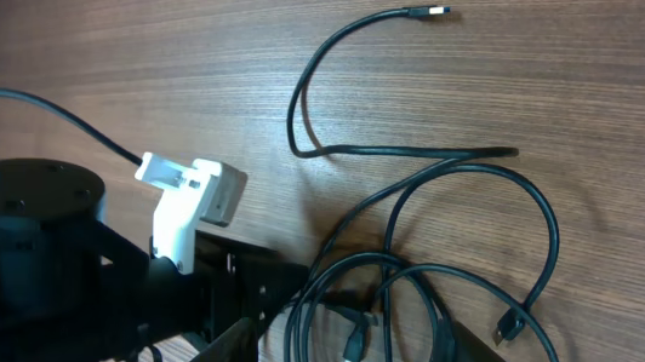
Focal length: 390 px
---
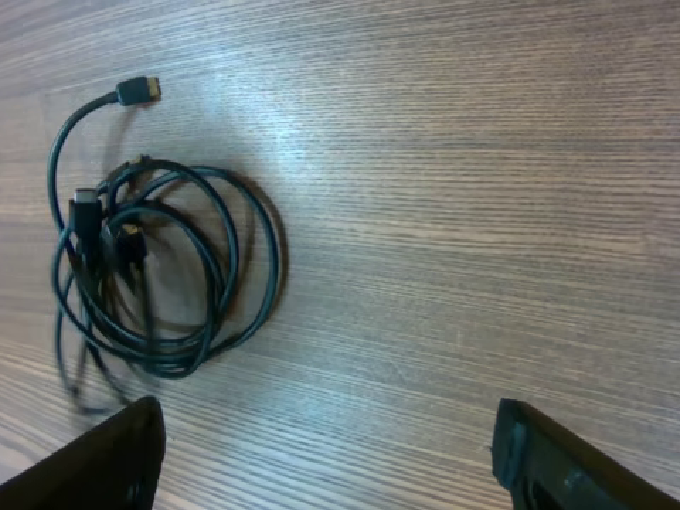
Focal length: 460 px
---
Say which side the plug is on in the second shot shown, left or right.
Left

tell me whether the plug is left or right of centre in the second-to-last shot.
Right

